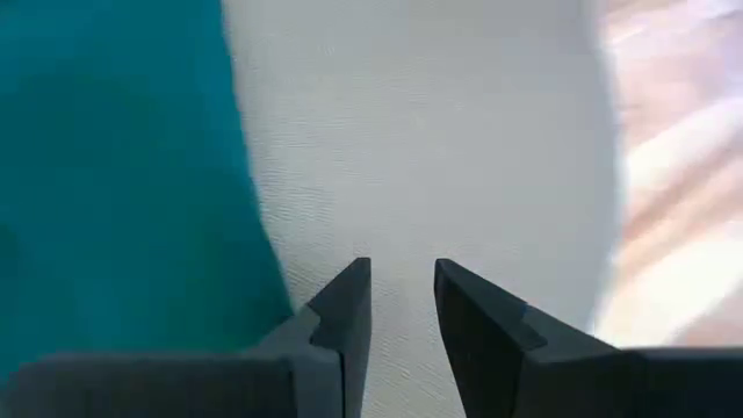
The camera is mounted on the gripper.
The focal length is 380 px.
**Question:** Is the napkin at pixel x=116, y=174 rightward of where the gripper currently is? Yes or no?
**Answer:** no

**Question:** Which direction along the image's vertical axis must the gripper shift to point at the napkin at pixel x=116, y=174? Tell me briefly.
**Answer:** Up, toward the napkin at pixel x=116, y=174.

